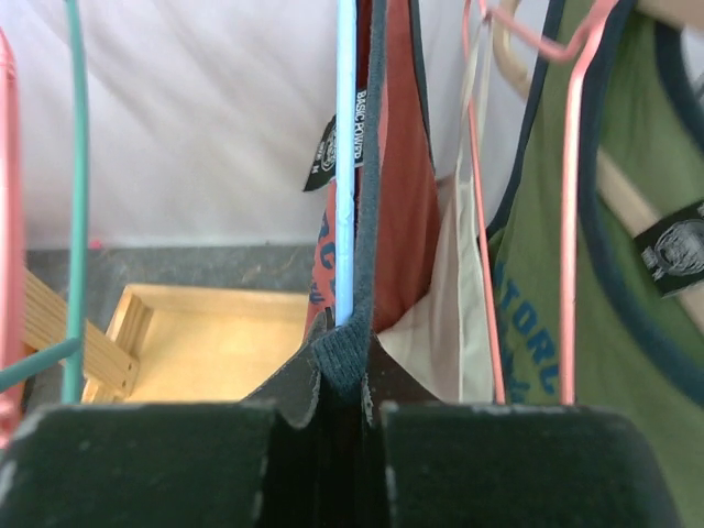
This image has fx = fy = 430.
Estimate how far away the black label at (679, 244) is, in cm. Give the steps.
Actual size ≈ 3.5 cm
Endpoints: (666, 218), (698, 281)
Apparent size = sqrt((698 - 666)^2 + (281 - 218)^2) = 71 px
Distance = focal length * actual size / apparent size = 430 * 3.5 / 71 = 21.2 cm
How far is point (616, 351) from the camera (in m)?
0.254
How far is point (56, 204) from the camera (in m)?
0.609
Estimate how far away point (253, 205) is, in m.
0.620
